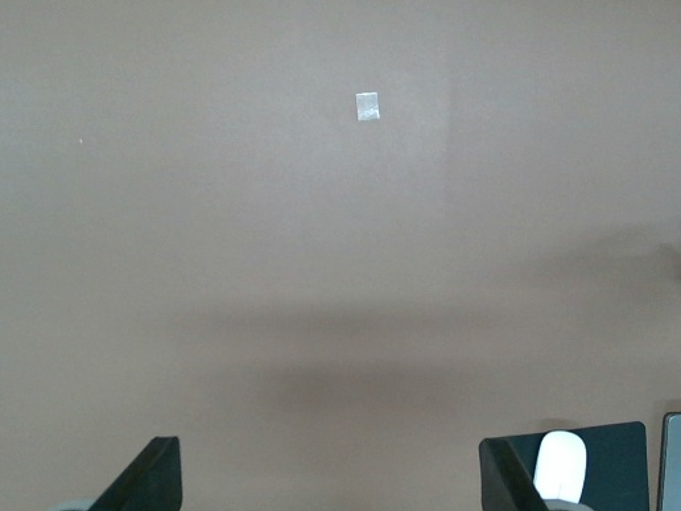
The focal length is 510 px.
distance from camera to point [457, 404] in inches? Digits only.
24.2

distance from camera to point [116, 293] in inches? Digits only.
24.2

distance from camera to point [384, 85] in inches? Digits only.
22.6

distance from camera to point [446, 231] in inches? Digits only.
23.2

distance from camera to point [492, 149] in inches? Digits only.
22.7

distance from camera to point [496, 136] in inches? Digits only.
22.6

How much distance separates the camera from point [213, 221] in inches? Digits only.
23.6

